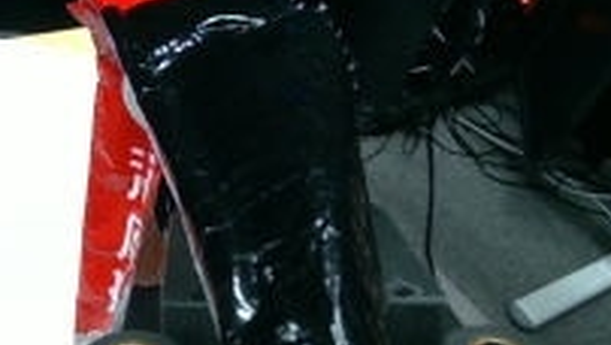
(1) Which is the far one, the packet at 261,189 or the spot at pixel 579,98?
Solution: the spot at pixel 579,98
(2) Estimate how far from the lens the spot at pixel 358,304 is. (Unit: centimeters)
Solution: 7.2 cm
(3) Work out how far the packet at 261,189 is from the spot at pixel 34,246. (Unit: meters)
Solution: 0.417 m
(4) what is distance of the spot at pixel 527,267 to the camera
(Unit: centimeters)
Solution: 165.1 cm
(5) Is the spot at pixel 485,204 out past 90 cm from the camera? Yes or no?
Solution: yes
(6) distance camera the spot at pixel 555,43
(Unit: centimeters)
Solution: 191.3 cm
